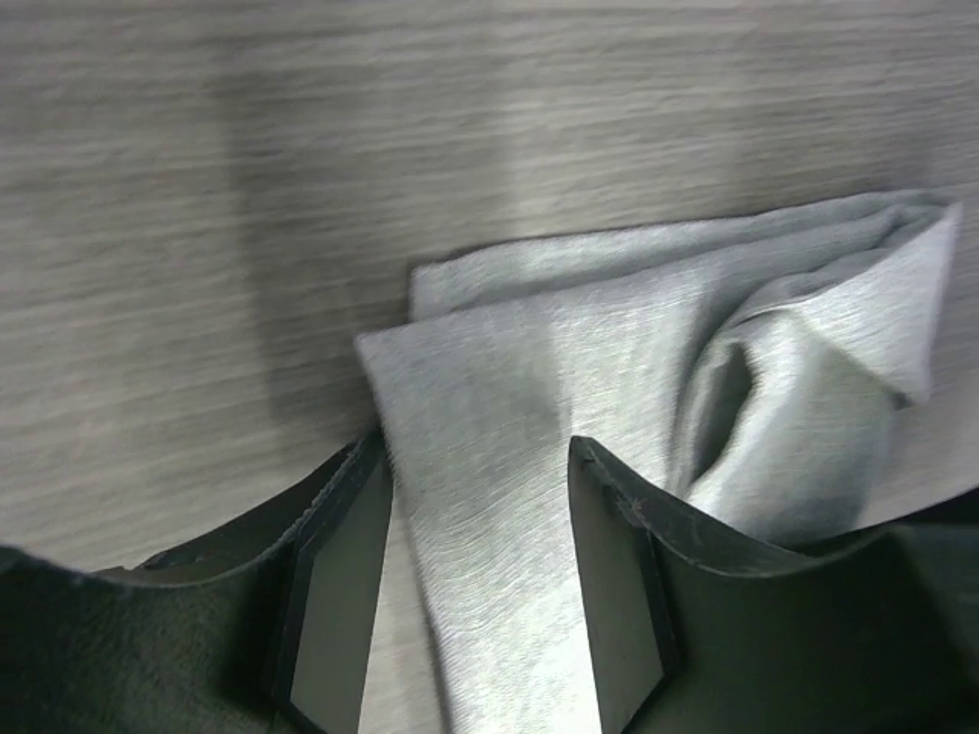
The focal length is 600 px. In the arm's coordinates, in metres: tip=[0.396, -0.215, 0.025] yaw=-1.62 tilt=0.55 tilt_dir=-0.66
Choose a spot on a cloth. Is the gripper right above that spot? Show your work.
Cloth: at (742, 358)
Spot straight below the gripper: (469, 430)
Offset right in the picture ≈ 0.076 m
Offset up in the picture ≈ 0.013 m
Picture right, in the arm's axes = (cos(yaw), sin(yaw)) = (cos(-1.62), sin(-1.62)) = (-0.049, -0.999)
Picture up, in the arm's axes = (-sin(yaw), cos(yaw)) = (0.999, -0.049)
Move = offset right * picture right + offset up * picture up = 0.076 * (-0.049, -0.999) + 0.013 * (0.999, -0.049) = (0.009, -0.077) m
Goal = tip + move = (0.396, -0.215) + (0.009, -0.077) = (0.405, -0.292) m
Distance to move = sqrt(0.009^2 + (-0.077)^2) = 0.078 m
Lined up (within 0.02 m)? 0.078 >= 0.02, so no
